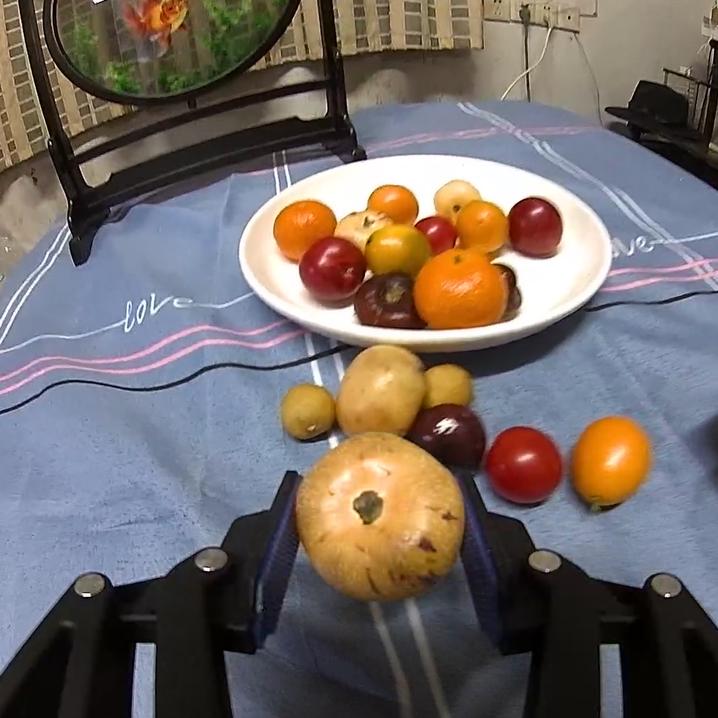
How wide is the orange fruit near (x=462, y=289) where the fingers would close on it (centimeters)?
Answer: About 4.5 centimeters.
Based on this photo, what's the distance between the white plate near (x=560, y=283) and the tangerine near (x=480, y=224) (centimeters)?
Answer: About 6.5 centimeters.
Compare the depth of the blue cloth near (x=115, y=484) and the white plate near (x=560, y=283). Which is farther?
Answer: The white plate.
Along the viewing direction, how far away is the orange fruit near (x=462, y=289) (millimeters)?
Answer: About 184 millimeters.
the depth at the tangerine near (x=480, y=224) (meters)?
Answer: About 0.260 meters.
